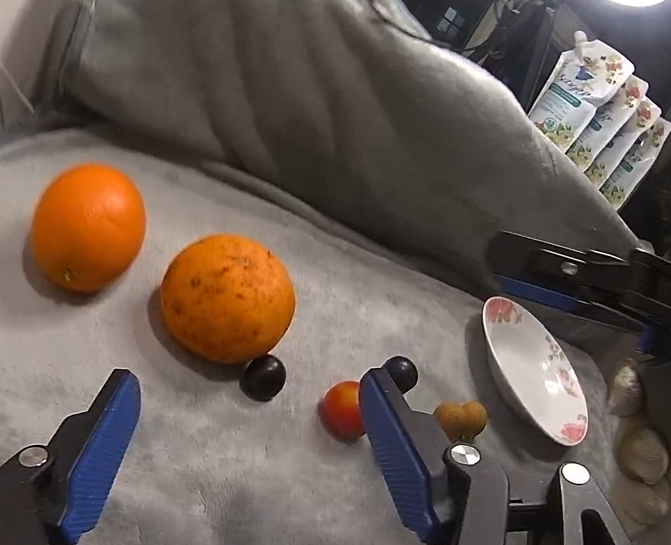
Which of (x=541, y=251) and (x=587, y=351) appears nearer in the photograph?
(x=541, y=251)

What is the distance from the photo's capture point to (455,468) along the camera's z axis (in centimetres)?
7.5

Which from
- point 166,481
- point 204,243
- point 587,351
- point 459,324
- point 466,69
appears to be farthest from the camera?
point 587,351

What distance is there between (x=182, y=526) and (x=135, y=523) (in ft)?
0.069

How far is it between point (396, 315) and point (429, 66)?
0.711 ft

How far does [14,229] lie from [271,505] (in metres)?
0.219

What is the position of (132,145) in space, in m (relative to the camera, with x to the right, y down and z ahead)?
(-0.177, -0.115, 0.315)

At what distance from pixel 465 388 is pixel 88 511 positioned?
0.323m

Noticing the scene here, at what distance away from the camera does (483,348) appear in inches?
15.64

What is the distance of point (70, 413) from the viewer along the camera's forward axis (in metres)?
0.145

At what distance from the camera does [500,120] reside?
1.115 ft

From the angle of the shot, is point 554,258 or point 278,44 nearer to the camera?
point 554,258

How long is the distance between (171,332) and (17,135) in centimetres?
22.0

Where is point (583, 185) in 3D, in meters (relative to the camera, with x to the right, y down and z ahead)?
(0.291, -0.095, 0.398)

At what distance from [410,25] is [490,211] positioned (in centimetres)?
19.4

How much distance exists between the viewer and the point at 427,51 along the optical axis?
1.017ft

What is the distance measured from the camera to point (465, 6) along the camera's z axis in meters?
0.945

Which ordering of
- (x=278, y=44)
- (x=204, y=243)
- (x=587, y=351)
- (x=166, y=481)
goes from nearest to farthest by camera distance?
(x=166, y=481)
(x=204, y=243)
(x=278, y=44)
(x=587, y=351)

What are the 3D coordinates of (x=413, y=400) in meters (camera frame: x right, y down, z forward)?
(0.061, 0.093, 0.286)

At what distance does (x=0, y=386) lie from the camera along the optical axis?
0.425ft

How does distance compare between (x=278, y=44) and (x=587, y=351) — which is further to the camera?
(x=587, y=351)

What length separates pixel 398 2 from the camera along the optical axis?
301mm

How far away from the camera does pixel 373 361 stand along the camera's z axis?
0.966 feet
